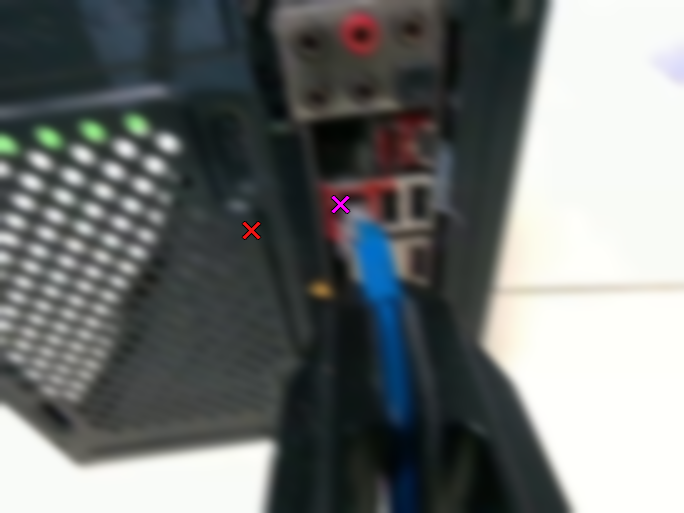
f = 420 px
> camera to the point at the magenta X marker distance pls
~12.9 cm
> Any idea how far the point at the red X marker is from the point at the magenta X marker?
~2.8 cm
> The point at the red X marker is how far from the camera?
~12.7 cm
